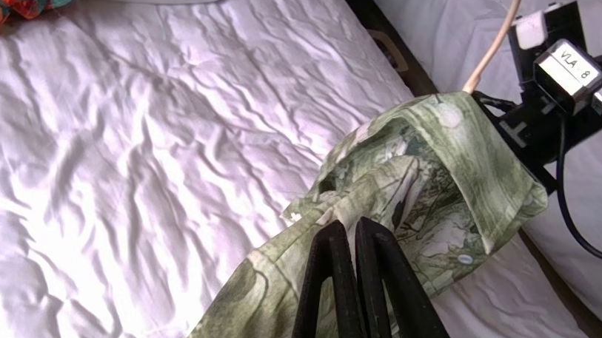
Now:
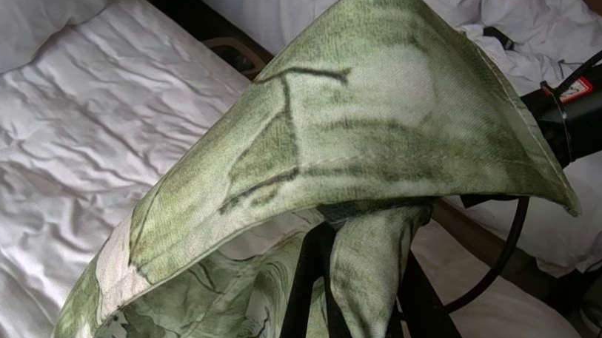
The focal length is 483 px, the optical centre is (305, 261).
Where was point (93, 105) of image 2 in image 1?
[259, 54]
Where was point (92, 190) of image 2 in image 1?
[238, 126]
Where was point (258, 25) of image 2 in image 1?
[414, 29]
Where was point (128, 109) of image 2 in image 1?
[287, 67]
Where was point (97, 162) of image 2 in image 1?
[249, 103]
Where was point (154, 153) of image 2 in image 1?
[299, 111]
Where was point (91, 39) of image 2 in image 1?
out of view
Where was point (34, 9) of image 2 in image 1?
out of view
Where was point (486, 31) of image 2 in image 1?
out of view
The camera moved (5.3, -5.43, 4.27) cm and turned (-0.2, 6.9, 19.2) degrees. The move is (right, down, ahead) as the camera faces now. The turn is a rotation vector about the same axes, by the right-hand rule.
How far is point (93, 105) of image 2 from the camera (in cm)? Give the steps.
Match in image 1: (259, 54)
Lens distortion: small
Without the rotation = (259, 54) rotated by (0.2, -6.9, -19.2) degrees = (132, 84)
Parallax in x = 132 - 93 = 39 px
Pixels from centre = 132 - 305 = -173 px
Depth = (focal length * move right - pixels from centre * move ahead) / parallax = (483 * 5.3 - (-173) * 4.27) / 39 = (2559.9 - (-738.71)) / 39 = 3298.61 / 39 = 84.6 cm
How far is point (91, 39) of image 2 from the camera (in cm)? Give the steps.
Match in image 1: out of view, so can't triangulate
Depth ≈ 95.1 cm
